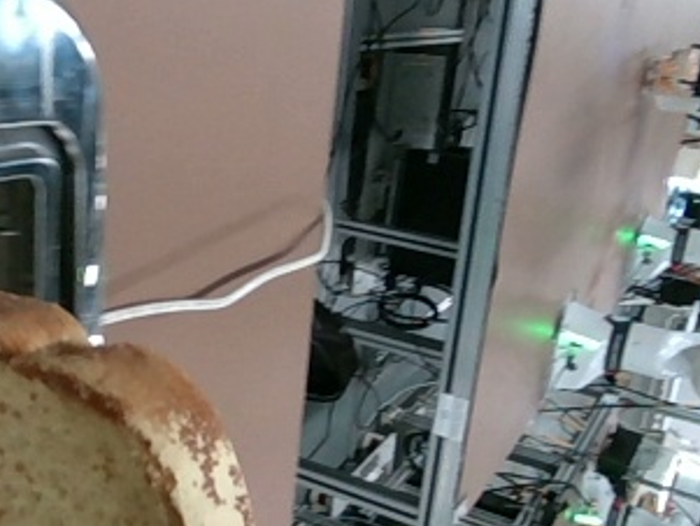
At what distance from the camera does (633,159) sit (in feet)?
7.909

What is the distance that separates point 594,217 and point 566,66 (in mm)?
634

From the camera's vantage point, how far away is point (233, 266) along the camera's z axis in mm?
705

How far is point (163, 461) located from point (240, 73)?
54.7cm

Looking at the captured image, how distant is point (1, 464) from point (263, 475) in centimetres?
70.1

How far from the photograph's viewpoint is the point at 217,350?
2.315 feet

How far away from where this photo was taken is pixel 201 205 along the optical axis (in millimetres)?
645

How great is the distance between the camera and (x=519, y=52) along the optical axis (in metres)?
1.326

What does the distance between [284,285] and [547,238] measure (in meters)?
1.024

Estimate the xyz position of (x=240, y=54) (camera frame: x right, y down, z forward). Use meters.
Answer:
(-0.080, -0.148, 0.654)

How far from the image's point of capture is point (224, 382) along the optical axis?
72.9cm

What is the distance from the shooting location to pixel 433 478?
62.87 inches

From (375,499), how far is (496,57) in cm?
85.8

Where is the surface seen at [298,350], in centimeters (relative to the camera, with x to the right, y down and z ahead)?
(-5.0, 8.4, 85.1)

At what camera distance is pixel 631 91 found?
2.135m

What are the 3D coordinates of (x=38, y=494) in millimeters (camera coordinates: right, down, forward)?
(-56, 42, 154)

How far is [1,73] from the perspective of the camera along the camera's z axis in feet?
0.717
